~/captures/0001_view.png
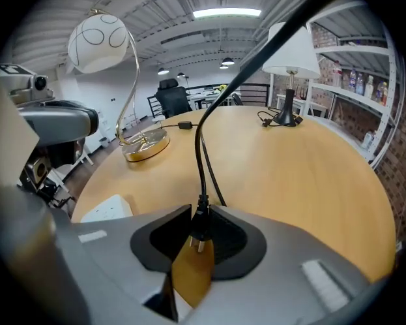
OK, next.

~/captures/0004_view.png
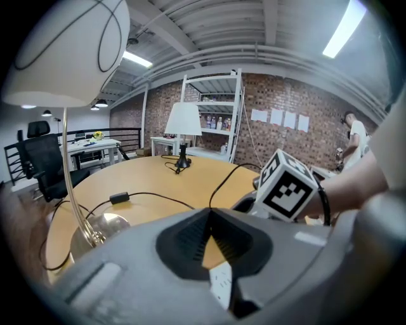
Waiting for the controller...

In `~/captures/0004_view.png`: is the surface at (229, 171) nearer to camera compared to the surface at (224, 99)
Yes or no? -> yes
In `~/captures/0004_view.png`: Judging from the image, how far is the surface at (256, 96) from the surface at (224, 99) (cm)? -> 63 cm
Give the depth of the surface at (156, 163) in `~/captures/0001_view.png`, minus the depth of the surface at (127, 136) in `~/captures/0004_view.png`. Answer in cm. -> -242 cm
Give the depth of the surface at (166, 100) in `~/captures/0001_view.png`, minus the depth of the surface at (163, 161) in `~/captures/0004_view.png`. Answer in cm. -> 74 cm
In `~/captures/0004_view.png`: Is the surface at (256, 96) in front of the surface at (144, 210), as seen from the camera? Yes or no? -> no
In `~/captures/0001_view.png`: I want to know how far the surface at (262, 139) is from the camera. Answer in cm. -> 23 cm
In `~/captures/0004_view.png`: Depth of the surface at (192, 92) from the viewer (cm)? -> 194 cm
